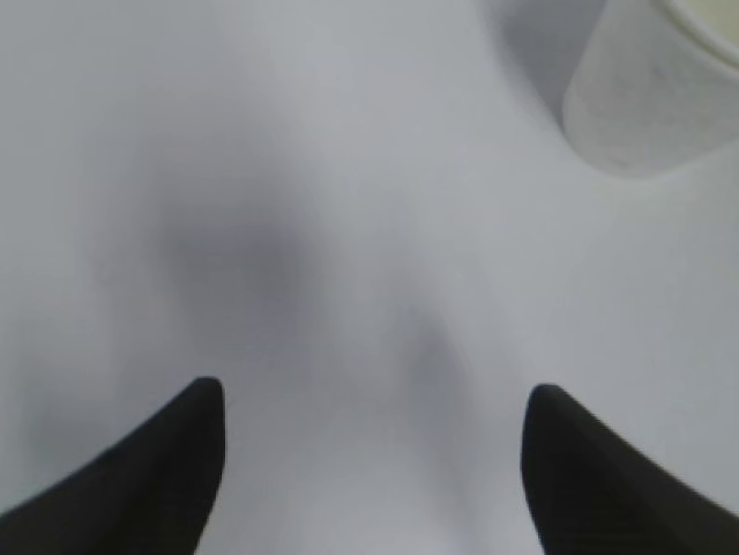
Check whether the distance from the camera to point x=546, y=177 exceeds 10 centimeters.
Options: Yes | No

Yes

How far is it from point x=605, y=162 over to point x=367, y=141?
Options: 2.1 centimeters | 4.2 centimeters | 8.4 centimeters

8.4 centimeters

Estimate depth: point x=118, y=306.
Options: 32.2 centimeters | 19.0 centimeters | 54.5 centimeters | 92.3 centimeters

19.0 centimeters

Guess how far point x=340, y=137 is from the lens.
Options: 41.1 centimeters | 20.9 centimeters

20.9 centimeters

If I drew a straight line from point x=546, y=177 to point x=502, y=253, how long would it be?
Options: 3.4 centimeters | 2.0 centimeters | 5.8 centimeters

3.4 centimeters

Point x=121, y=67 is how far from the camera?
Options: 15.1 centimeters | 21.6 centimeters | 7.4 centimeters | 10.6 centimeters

21.6 centimeters

